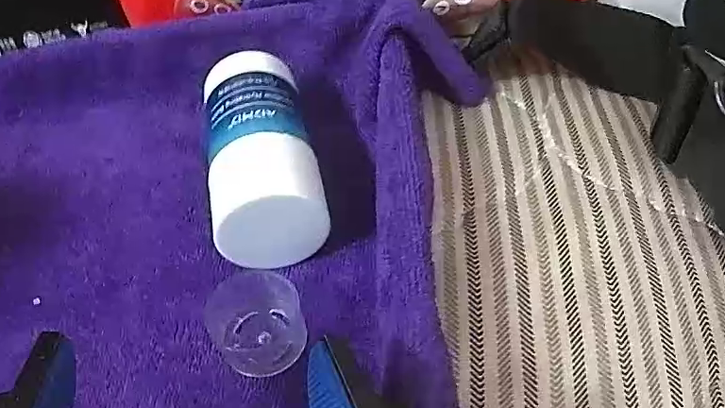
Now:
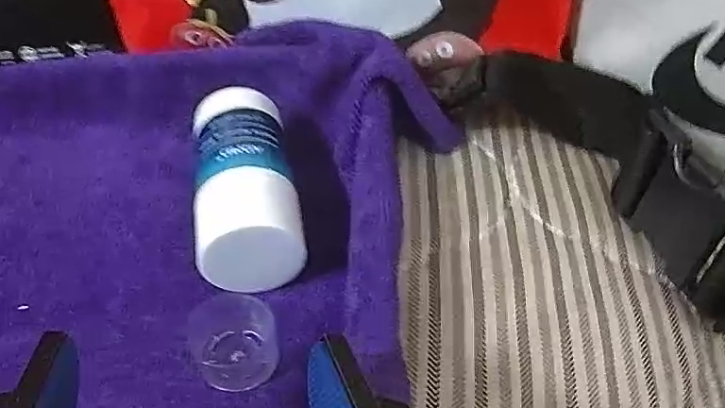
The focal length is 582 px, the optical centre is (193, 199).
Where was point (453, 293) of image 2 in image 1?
[492, 254]
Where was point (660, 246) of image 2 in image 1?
[706, 191]
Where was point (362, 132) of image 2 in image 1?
[381, 87]
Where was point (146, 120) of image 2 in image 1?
[155, 95]
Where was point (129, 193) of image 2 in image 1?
[141, 172]
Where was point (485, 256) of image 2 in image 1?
[523, 213]
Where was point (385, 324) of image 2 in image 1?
[420, 293]
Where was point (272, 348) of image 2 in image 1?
[299, 326]
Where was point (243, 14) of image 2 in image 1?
out of view
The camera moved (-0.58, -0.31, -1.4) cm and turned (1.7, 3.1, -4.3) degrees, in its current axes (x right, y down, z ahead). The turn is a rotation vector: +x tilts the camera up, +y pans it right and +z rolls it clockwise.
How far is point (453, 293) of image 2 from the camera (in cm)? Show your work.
Match in image 1: (492, 254)
Lens distortion: too large to triangulate
Depth ≈ 18.7 cm
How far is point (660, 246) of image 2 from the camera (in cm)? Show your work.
Match in image 1: (706, 191)
Lens distortion: too large to triangulate
Depth ≈ 16.4 cm
